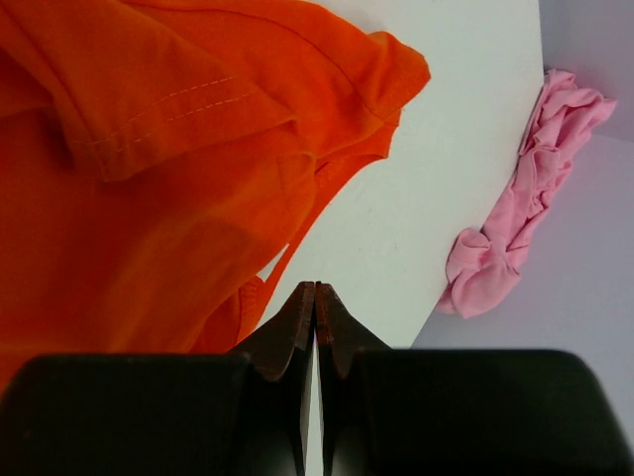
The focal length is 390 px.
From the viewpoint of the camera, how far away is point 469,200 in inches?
16.16

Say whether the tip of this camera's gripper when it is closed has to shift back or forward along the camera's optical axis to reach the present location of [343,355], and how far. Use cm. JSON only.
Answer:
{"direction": "back", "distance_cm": 7.0}

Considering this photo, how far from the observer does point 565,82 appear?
1.390 feet

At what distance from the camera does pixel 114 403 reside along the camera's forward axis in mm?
31

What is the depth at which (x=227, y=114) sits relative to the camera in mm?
134

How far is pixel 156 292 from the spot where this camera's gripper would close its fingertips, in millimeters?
63

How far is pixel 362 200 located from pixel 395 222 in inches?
2.35

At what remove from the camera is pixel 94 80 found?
0.096 meters

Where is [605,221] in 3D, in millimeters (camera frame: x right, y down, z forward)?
(359, -18, 473)

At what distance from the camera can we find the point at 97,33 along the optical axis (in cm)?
9.4

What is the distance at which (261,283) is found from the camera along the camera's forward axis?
22.0 centimetres

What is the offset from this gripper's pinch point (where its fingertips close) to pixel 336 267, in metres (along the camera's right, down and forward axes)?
(0.016, 0.001, 0.131)

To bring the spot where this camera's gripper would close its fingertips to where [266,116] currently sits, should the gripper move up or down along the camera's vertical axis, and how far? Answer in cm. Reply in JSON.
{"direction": "up", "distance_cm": 6.6}

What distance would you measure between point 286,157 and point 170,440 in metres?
0.150

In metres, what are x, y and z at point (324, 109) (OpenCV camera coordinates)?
(0.005, -0.057, 0.174)

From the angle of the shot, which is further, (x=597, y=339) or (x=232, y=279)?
(x=597, y=339)

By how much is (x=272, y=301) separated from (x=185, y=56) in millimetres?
161

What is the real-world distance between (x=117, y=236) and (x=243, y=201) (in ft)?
0.168

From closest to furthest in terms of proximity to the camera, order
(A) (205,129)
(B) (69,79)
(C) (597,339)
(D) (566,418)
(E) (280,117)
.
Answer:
(D) (566,418), (B) (69,79), (A) (205,129), (E) (280,117), (C) (597,339)

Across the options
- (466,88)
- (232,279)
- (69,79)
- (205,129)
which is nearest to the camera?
(69,79)

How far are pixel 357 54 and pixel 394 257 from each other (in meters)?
0.211

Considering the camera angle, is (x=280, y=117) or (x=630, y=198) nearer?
(x=280, y=117)

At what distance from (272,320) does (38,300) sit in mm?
86

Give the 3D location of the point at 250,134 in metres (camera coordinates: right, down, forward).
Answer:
(-0.025, -0.040, 0.153)

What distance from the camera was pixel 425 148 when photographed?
299mm

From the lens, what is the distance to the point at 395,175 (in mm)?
284

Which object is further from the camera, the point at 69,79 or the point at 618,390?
the point at 69,79
